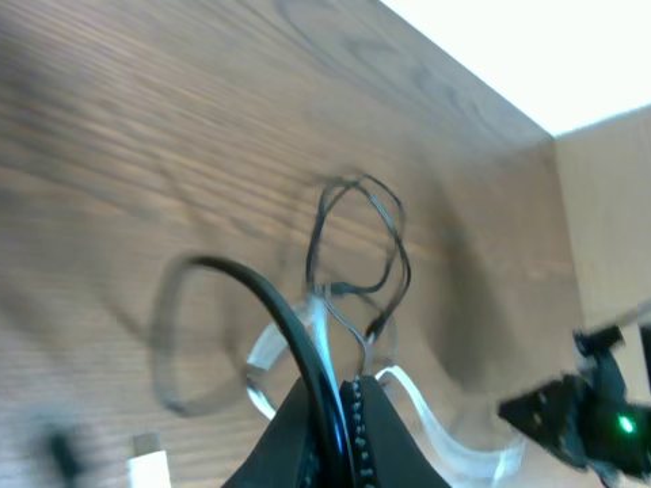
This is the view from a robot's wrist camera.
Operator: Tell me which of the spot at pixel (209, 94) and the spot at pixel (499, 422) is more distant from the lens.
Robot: the spot at pixel (499, 422)
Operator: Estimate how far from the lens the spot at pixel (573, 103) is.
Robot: 874 millimeters
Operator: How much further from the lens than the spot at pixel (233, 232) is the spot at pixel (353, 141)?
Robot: 131 millimeters
